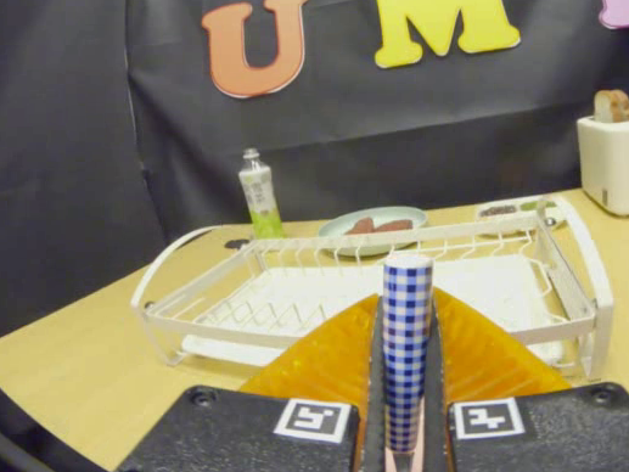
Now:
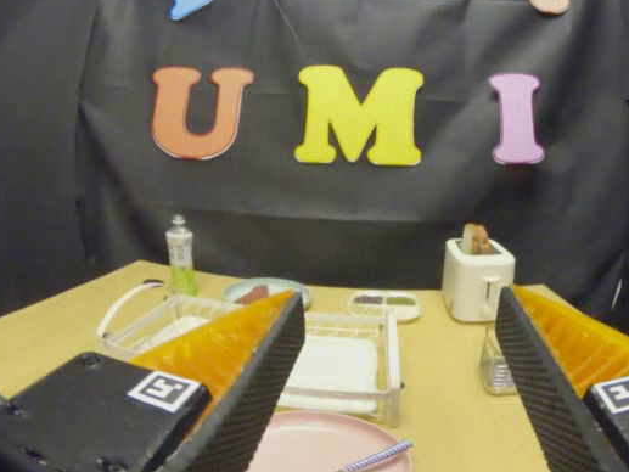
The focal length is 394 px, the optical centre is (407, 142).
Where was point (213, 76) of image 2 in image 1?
[266, 3]
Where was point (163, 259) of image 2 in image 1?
[245, 212]
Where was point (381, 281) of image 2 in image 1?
[507, 191]
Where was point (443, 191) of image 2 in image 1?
[555, 69]
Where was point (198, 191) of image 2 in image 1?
[275, 129]
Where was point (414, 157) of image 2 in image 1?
[512, 37]
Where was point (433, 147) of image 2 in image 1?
[531, 22]
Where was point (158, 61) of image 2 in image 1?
[204, 8]
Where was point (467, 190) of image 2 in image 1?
[582, 64]
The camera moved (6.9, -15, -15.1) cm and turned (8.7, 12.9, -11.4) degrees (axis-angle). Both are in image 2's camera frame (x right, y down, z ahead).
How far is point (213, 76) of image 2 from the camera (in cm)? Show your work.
Match in image 1: (266, 3)
Lens distortion: too large to triangulate
Estimated depth ≈ 103.8 cm
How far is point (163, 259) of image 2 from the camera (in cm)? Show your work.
Match in image 1: (245, 212)
Lens distortion: too large to triangulate
Estimated depth ≈ 95.0 cm
